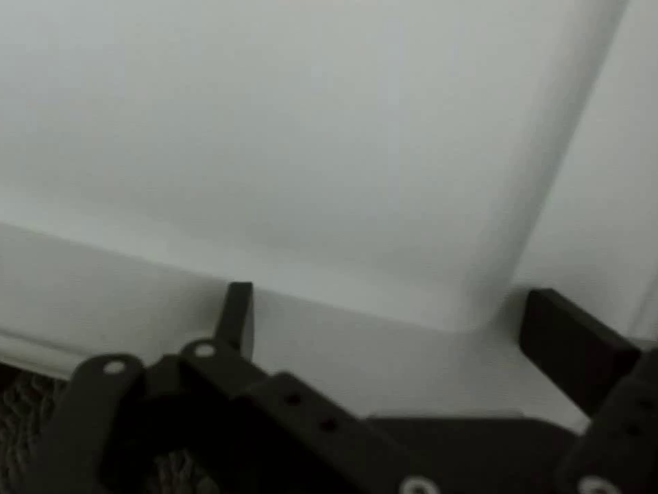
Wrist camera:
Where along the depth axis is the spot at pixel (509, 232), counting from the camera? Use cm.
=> 15.8 cm
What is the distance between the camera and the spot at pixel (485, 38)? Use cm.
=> 14.7 cm
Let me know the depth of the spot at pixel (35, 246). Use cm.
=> 16.0 cm
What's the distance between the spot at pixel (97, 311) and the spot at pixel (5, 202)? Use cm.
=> 4.7 cm
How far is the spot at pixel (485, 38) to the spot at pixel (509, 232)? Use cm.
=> 5.7 cm
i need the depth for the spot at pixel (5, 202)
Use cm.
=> 15.9 cm
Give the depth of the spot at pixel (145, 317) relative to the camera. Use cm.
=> 16.5 cm
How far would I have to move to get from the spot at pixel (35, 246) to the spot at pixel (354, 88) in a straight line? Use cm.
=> 11.5 cm
